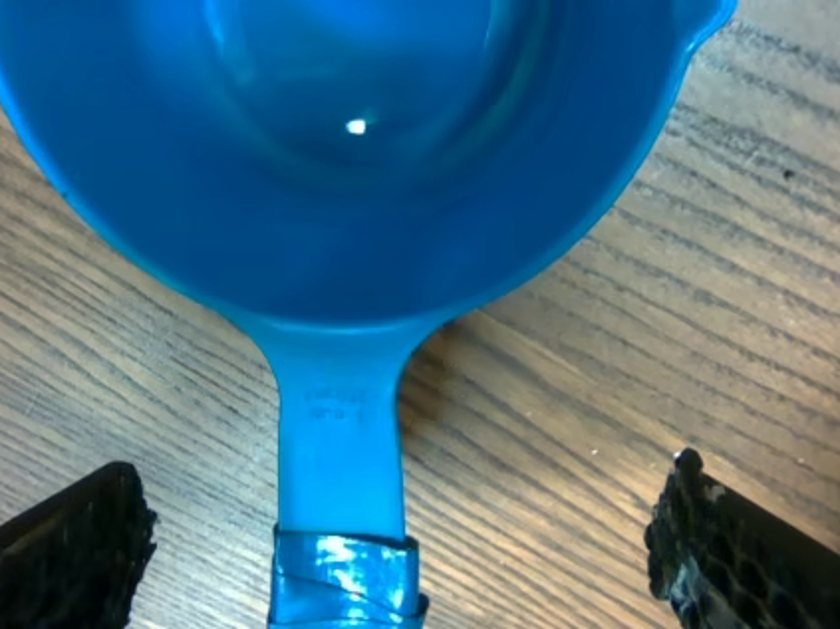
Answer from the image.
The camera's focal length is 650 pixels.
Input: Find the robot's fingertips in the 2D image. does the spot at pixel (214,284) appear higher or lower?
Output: Higher.
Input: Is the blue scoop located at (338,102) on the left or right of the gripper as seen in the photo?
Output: Left.
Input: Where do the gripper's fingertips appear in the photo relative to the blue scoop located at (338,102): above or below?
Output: Below.
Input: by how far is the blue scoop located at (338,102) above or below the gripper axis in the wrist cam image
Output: Up: 4.7 centimeters.
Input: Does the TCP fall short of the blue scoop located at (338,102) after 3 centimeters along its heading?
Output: Yep.
